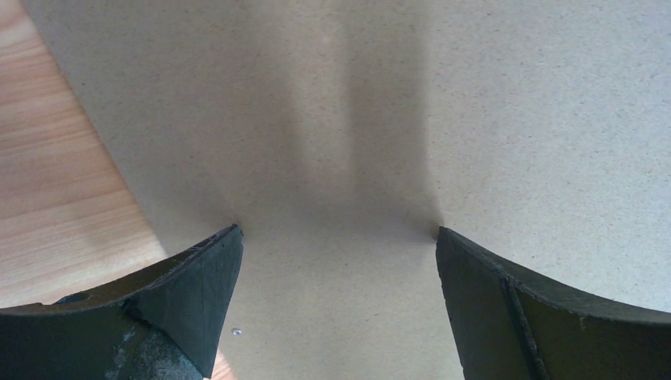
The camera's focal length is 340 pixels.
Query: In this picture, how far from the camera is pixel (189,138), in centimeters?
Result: 13.0 centimeters
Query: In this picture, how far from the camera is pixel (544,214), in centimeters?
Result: 15.5 centimeters
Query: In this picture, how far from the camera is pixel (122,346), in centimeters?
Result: 6.6 centimeters
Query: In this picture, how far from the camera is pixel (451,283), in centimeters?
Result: 12.8 centimeters
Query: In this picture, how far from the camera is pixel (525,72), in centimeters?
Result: 13.0 centimeters
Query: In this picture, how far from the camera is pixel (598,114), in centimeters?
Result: 13.9 centimeters
